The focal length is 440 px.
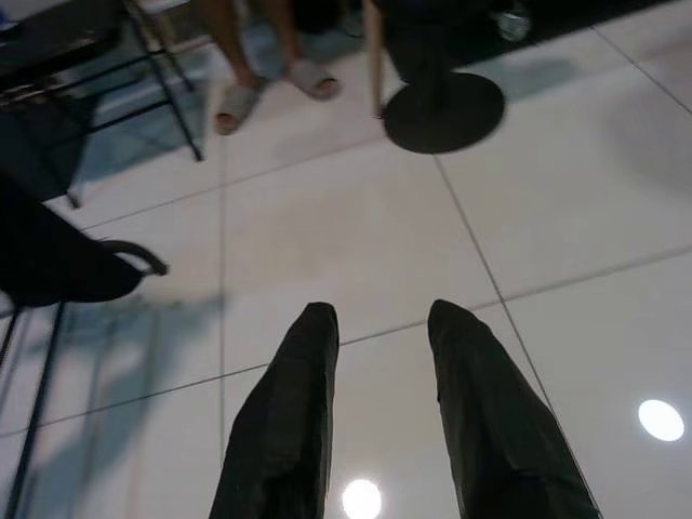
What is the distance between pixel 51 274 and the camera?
2.625 feet

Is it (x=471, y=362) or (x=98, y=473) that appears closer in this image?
(x=471, y=362)

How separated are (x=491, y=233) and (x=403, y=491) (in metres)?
0.51

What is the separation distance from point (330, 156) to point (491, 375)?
1.11 metres

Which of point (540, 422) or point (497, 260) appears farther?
point (497, 260)

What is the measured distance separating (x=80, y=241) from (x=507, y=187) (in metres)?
0.85

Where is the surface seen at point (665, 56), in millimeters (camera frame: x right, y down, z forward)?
(729, -470, 1019)

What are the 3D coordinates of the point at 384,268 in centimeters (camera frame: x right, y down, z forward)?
(7.2, 1.9, 91.7)

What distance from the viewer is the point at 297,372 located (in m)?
0.07

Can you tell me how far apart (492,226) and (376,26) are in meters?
0.53

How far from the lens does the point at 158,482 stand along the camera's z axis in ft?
2.60

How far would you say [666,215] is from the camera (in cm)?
84.7

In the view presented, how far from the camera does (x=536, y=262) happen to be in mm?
855

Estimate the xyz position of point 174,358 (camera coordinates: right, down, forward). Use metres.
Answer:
(-0.365, 0.205, 0.917)

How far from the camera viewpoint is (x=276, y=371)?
8.4 cm

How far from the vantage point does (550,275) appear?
2.746ft

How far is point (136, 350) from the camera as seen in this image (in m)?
0.95

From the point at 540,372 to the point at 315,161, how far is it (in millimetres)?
729

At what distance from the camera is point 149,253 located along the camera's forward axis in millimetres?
1005

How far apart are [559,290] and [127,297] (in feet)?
3.11

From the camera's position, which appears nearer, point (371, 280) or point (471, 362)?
point (471, 362)
